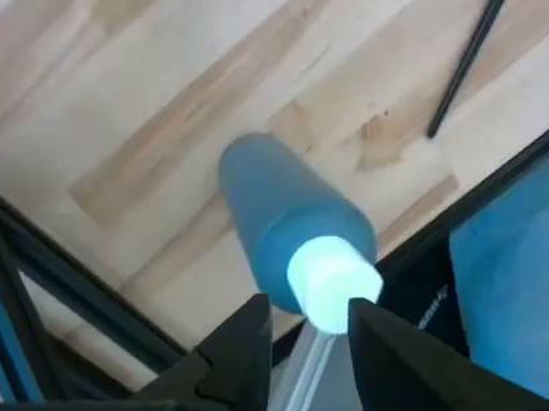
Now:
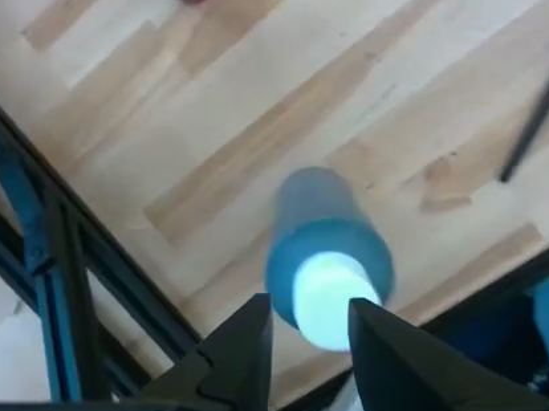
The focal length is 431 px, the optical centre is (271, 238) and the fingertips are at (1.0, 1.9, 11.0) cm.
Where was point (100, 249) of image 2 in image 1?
[21, 241]
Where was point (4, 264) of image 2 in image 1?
out of view
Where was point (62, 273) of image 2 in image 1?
out of view
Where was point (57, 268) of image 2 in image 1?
out of view
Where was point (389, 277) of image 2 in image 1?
[372, 253]
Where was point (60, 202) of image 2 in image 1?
out of view
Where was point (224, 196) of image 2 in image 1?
[160, 170]
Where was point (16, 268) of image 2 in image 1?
out of view
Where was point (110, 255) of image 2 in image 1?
[35, 245]
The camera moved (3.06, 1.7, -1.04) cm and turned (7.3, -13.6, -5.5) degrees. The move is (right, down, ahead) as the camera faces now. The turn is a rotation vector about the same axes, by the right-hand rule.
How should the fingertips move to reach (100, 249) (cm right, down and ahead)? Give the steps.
Same point in image 1: (21, 241)
Lens distortion: small
Corrected for the turn = (21, 241) rotated by (-7.3, 13.6, 5.5) degrees = (140, 276)
Parallax in x = 140 − 100 = 40 px
Pixels from centre = 140 − 271 = -131 px
Depth = (focal length × move right − pixels from centre × move ahead) ÷ parallax = (431 × 3.06 − (-131) × (-1.04)) ÷ 40 = (1318.86 − 136.24) ÷ 40 = 1182.62 ÷ 40 = 29.6 cm
Right of the camera = (x − centre x) × depth ÷ focal length = (100 − 271) × 29.6 ÷ 431 = -11.7 cm
Down from the camera = (y − centre y) × depth ÷ focal length = (249 − 238) × 29.6 ÷ 431 = 0.8 cm
From the fingertips = (right, down, depth) − fingertips = (-11.7, 0.8, 29.6) − (1.0, 1.9, 11.0) = (-12.7, -1.1, 18.6) cm
Between the fingers? no
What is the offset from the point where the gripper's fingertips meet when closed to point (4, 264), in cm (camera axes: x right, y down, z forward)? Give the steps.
Same point in image 1: out of view, so can't triangulate
Depth by eye ≈ 29.0 cm
Right of the camera ≈ -18.2 cm
Down from the camera ≈ 1.8 cm
From the fingertips = (right, down, depth) − fingertips = (-18.2, 1.8, 29.0) − (1.0, 1.9, 11.0) = (-19.2, -0.1, 18.0) cm
Between the fingers? no
